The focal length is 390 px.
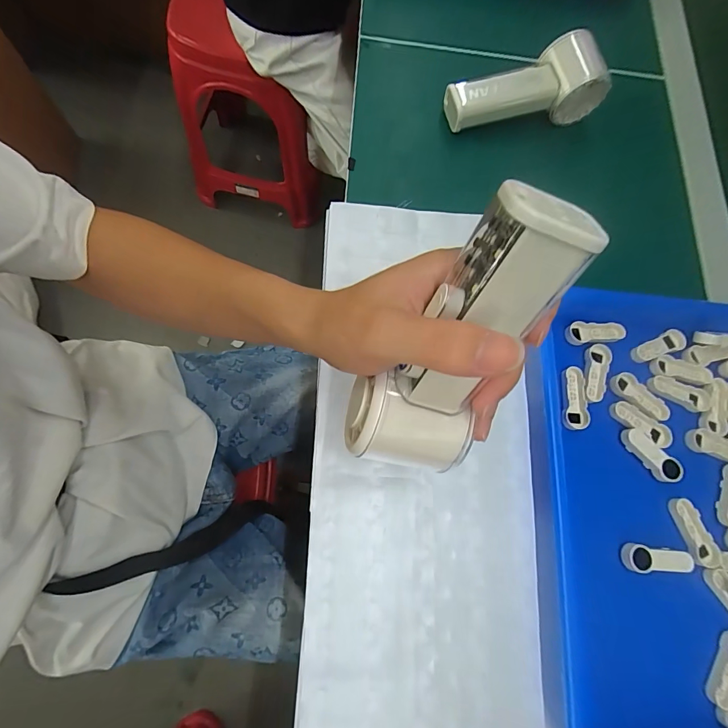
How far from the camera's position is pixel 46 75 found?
47.97 inches

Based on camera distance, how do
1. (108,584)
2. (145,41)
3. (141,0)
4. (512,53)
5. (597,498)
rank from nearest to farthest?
(597,498) → (108,584) → (512,53) → (141,0) → (145,41)

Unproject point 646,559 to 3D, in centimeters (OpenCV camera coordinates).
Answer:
(20.5, 14.3, 28.7)

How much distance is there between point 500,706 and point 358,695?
0.097 meters

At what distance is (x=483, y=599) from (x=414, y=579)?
0.170 feet

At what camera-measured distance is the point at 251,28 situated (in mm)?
698

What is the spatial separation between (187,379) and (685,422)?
0.496 meters

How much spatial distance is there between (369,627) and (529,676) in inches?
4.60

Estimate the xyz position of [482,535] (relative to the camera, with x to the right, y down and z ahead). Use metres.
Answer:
(0.088, 0.128, 0.294)

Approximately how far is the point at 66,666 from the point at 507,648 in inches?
16.06

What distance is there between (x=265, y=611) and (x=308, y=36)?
879 millimetres

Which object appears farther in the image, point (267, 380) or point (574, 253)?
point (267, 380)

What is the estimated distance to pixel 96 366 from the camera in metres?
0.446

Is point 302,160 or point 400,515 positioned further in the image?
point 302,160

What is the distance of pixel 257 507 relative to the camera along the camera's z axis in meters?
0.505

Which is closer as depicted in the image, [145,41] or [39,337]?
[39,337]

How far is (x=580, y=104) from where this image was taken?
0.389 meters

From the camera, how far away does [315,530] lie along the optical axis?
0.932ft

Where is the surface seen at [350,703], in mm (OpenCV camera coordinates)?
(-9, 225, 261)

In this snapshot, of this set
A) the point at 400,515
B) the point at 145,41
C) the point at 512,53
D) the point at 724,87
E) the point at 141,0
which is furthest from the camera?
the point at 145,41

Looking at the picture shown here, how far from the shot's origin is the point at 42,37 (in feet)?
3.783

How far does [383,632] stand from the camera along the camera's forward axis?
27.2 cm

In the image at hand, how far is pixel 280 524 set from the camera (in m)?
0.493
